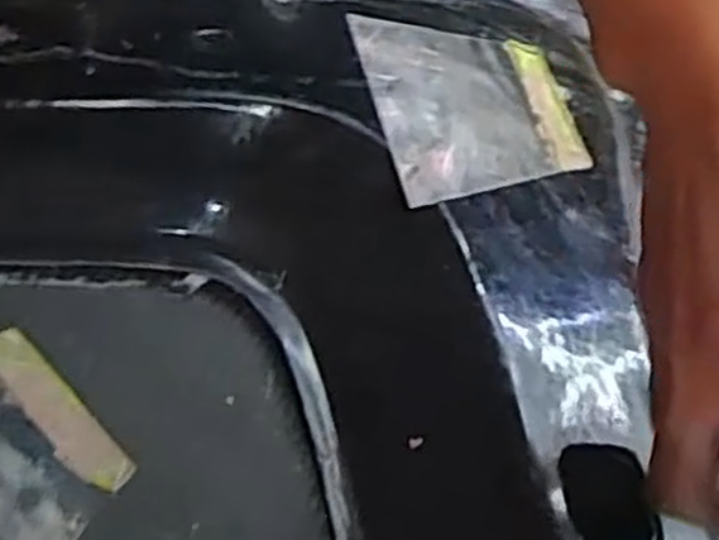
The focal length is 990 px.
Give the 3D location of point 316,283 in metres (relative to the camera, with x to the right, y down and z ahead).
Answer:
(-0.019, 0.006, 0.439)

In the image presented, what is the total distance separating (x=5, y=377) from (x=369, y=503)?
0.15 metres

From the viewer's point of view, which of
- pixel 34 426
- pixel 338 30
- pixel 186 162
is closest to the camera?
pixel 34 426

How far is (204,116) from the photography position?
436 mm

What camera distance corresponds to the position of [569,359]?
1.344ft

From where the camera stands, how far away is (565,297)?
1.398ft

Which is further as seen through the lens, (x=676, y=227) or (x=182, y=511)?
(x=182, y=511)

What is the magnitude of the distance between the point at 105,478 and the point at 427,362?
5.41 inches

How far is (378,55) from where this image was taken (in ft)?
1.56

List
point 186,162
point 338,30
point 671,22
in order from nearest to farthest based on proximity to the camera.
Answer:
point 671,22 < point 186,162 < point 338,30

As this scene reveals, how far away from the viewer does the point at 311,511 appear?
1.322 feet

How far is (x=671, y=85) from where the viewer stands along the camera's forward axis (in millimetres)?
265

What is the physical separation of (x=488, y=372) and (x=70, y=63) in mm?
218

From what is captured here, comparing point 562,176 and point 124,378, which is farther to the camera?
point 562,176

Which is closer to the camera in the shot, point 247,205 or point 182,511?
point 182,511

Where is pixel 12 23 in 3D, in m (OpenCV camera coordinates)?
(-0.153, -0.109, 0.426)

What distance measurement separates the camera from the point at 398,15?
1.640ft

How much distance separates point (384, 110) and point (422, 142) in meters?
0.02

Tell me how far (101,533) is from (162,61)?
202 mm

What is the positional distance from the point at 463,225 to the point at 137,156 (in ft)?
0.47

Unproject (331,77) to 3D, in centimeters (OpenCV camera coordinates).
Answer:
(-1.3, -9.0, 46.0)

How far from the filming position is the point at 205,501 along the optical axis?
15.61 inches

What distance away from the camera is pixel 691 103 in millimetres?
261
